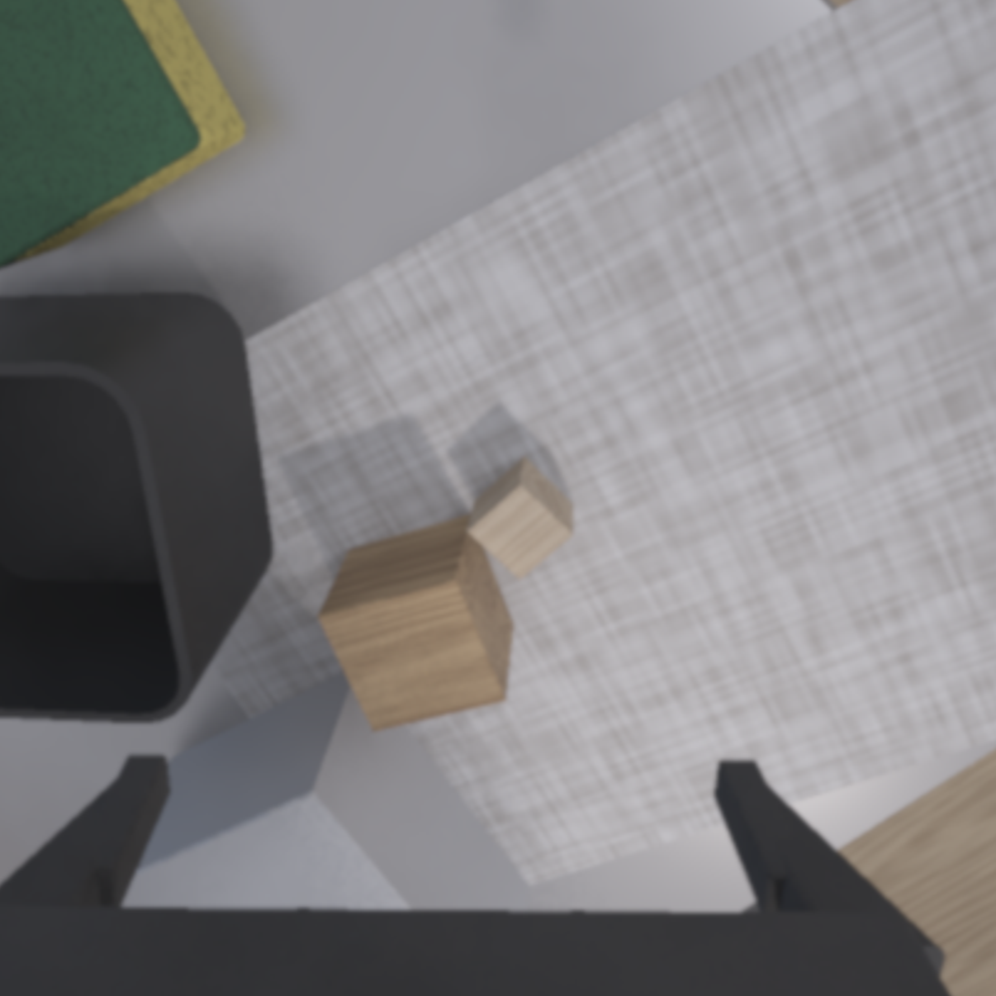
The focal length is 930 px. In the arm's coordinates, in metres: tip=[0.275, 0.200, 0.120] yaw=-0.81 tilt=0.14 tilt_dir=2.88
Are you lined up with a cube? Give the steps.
Cube: at (419, 625)
Where the gripper would land: (498, 475)
Error right in the image ≈ -0.019 m
Error up in the image ≈ -0.029 m
Image right, in the arm's axes = (cos(yaw), sin(yaw)) = (cos(-0.81), sin(-0.81)) = (0.689, -0.724)
Image up, in the arm's axes = (-sin(yaw), cos(yaw)) = (0.724, 0.689)
Move = error right × image right + error up × image up = -0.019 × (0.689, -0.724) + (-0.029) × (0.724, 0.689) = (-0.034, -0.006) m
New position = tip + move = (0.275, 0.200) + (-0.034, -0.006) = (0.241, 0.194) m
Length of the move = √((-0.034)² + (-0.006)²) = 0.035 m
Lined up (within 0.02 m)? 0.035 ≥ 0.02, so no
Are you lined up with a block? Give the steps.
Block: at (521, 519)
Where the gripper would land: (498, 475)
Error right in the image ≈ 0.008 m
Error up in the image ≈ -0.003 m
Image right, in the arm's axes = (cos(yaw), sin(yaw)) = (cos(-0.81), sin(-0.81)) = (0.689, -0.724)
Image up, in the arm's axes = (-sin(yaw), cos(yaw)) = (0.724, 0.689)
Move = error right × image right + error up × image up = 0.008 × (0.689, -0.724) + (-0.003) × (0.724, 0.689) = (0.003, -0.008) m
New position = tip + move = (0.275, 0.200) + (0.003, -0.008) = (0.278, 0.192) m
Length of the move = √(0.003² + (-0.008)²) = 0.009 m
Lined up (within 0.02 m)? 0.009 < 0.02, so yes
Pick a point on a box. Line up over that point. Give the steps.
Box: at (318, 821)
Where the gripper would land: (498, 475)
Error right in the image ≈ -0.045 m
Error up in the image ≈ -0.084 m
Image right, in the arm's axes = (cos(yaw), sin(yaw)) = (cos(-0.81), sin(-0.81)) = (0.689, -0.724)
Image up, in the arm's axes = (-sin(yaw), cos(yaw)) = (0.724, 0.689)
Move = error right × image right + error up × image up = -0.045 × (0.689, -0.724) + (-0.084) × (0.724, 0.689) = (-0.092, -0.025) m
New position = tip + move = (0.275, 0.200) + (-0.092, -0.025) = (0.183, 0.175) m
Length of the move = √((-0.092)² + (-0.025)²) = 0.095 m
Lined up to begin with (within 0.02 m)? 0.095 ≥ 0.02, so no
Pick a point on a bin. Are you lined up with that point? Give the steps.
Bin: at (23, 501)
Where the gripper would land: (498, 475)
Error right in the image ≈ -0.158 m
Error up in the image ≈ -0.018 m
Image right, in the arm's axes = (cos(yaw), sin(yaw)) = (cos(-0.81), sin(-0.81)) = (0.689, -0.724)
Image up, in the arm's axes = (-sin(yaw), cos(yaw)) = (0.724, 0.689)
Move = error right × image right + error up × image up = -0.158 × (0.689, -0.724) + (-0.018) × (0.724, 0.689) = (-0.122, 0.102) m
New position = tip + move = (0.275, 0.200) + (-0.122, 0.102) = (0.153, 0.302) m
Length of the move = √((-0.122)² + 0.102²) = 0.159 m
Lined up (within 0.02 m)? 0.159 ≥ 0.02, so no
